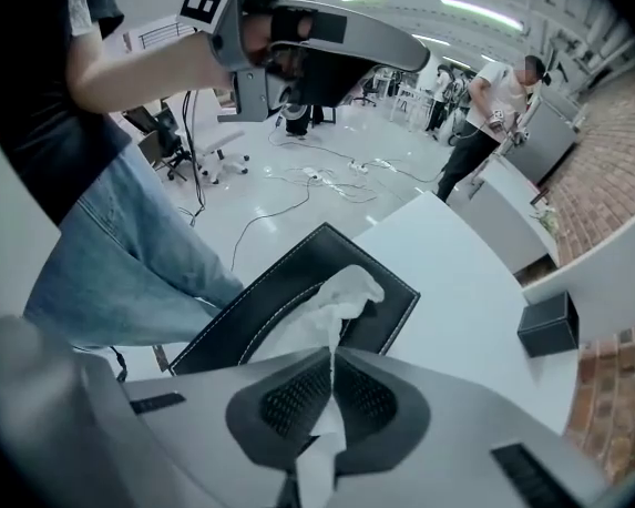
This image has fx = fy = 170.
- more distant of pixel <344, 139> / the box at pixel <243, 311>: Pixel <344, 139>.
- nearer of pixel <225, 314> and pixel <366, 210>: Pixel <225, 314>.
- the tissue at pixel <344, 292> distance from lens: 14cm.
- farther from lens, pixel <246, 196> or pixel <269, 152>: Pixel <269, 152>.
- 3D distance between pixel <225, 314> and pixel <366, 210>: 130cm.
- the box at pixel <243, 311> to the tissue at pixel <344, 292> straight line: 10cm.
